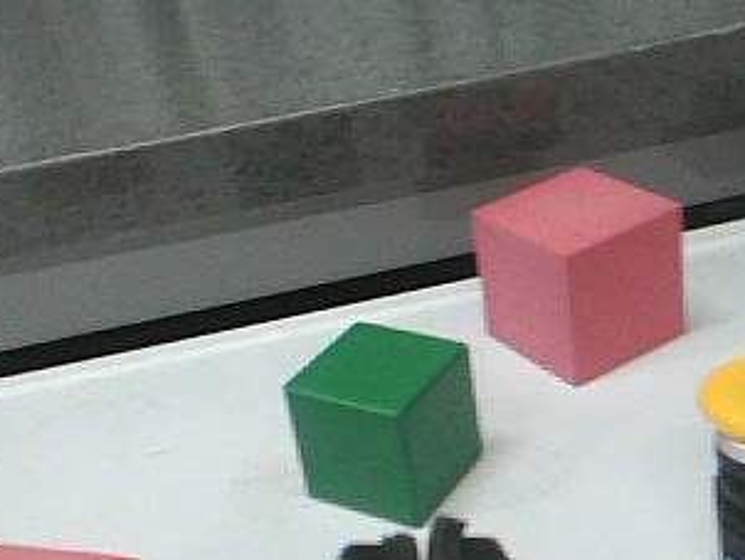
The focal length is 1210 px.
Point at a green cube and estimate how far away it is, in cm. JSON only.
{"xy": [381, 405], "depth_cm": 39.8}
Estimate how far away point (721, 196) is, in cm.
56.3
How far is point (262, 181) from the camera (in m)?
0.516
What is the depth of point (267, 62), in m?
0.571
